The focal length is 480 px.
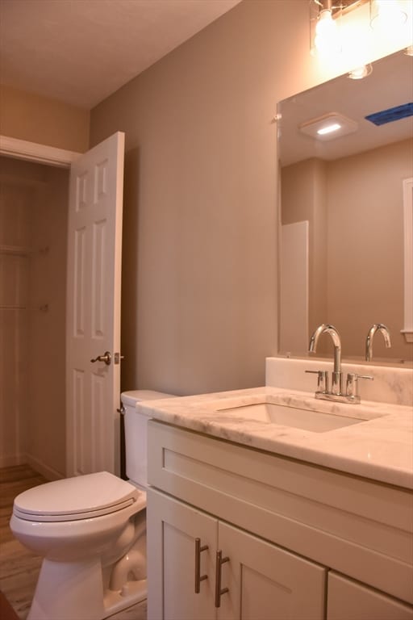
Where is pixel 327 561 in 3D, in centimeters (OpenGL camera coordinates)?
(22, -46, -88)

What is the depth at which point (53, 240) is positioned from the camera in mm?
3383

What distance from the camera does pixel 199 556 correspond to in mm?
1137

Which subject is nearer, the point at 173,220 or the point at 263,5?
the point at 263,5

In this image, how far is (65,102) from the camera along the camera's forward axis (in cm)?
291

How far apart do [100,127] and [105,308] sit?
1217 mm

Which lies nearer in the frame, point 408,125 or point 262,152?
point 408,125

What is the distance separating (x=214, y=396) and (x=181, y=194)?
110 cm

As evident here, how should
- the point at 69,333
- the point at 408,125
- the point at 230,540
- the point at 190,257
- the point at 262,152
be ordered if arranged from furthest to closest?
the point at 69,333 → the point at 190,257 → the point at 262,152 → the point at 408,125 → the point at 230,540

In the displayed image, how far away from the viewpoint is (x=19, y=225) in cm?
375

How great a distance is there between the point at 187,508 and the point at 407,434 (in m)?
0.56

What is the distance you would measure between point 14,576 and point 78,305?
1.36 meters

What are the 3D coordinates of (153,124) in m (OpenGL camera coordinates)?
(-0.27, 0.95, -2.45)

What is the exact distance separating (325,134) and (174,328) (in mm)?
1094

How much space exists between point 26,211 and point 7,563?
100 inches

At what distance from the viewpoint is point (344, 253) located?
1555 mm

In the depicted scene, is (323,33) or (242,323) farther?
(242,323)

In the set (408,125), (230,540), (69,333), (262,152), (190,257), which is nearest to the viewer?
(230,540)

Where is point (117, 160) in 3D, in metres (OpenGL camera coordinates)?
(-0.45, 0.75, -2.40)

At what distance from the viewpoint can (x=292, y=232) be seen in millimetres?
1722

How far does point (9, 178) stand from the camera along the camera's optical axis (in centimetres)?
336

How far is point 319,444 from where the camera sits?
3.01ft

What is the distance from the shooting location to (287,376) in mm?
1694
